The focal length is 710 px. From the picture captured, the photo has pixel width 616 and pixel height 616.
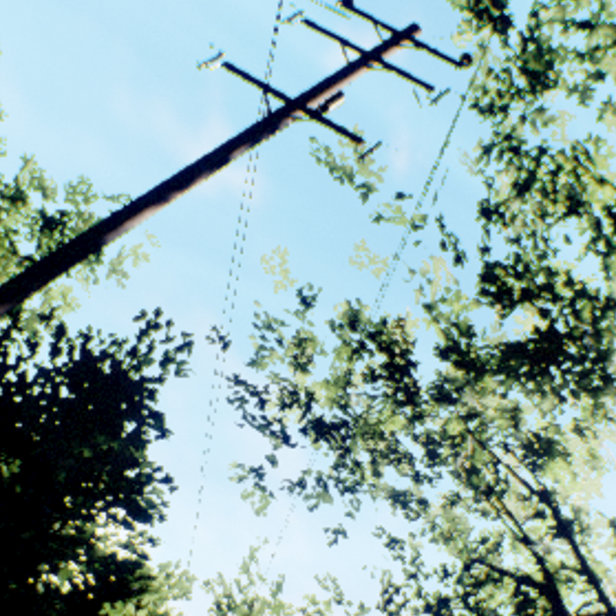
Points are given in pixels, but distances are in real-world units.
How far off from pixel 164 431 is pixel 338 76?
4.93 meters

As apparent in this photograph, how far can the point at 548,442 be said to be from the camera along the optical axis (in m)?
9.47

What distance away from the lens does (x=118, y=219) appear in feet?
22.9

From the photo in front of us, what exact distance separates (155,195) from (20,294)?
71.0 inches

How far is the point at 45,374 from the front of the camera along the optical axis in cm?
760

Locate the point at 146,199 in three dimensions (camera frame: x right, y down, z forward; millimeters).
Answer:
(-1610, -994, 7242)

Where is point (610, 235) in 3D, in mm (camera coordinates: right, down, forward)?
(4021, -855, 10055)

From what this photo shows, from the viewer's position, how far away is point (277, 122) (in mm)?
8671

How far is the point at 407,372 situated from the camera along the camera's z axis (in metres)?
11.4

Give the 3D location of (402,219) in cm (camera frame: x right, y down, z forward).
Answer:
(126, -108, 1006)

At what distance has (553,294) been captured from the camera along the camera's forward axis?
8.50 meters

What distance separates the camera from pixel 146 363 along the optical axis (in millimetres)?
8061

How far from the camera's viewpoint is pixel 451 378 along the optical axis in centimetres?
1093

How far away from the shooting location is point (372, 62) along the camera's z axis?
10075 millimetres
